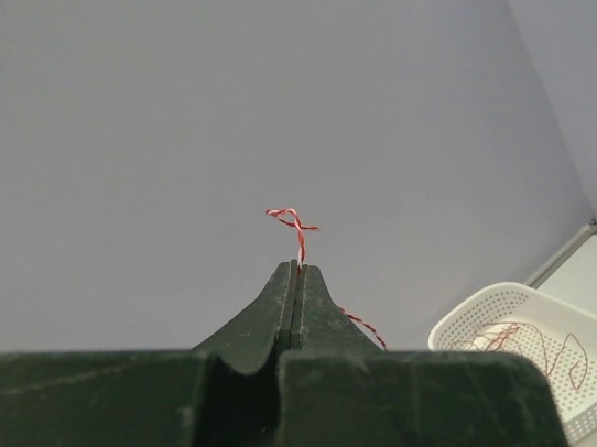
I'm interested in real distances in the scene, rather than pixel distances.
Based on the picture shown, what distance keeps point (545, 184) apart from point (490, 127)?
0.220 meters

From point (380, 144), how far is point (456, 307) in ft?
1.297

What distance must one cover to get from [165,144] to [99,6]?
210 millimetres

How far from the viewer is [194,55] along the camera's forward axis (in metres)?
0.677

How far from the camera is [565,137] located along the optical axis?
0.987m

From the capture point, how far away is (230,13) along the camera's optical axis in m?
0.687

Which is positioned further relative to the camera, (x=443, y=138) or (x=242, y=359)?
(x=443, y=138)

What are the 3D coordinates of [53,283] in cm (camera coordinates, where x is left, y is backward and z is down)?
(36.4, -65.2, 8.9)

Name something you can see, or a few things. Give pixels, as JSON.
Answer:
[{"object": "thin red cable", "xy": [296, 221]}]

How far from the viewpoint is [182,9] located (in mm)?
661

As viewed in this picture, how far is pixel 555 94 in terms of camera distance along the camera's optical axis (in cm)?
93.9

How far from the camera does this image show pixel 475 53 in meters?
0.867

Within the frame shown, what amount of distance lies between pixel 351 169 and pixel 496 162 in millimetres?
357

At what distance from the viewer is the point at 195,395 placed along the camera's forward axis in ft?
0.119

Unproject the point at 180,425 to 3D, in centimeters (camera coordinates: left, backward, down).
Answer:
(0.9, -3.3, 1.5)

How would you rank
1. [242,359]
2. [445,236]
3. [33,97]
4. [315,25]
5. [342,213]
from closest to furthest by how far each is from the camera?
[242,359], [33,97], [315,25], [342,213], [445,236]

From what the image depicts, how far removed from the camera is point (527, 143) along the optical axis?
3.114 ft
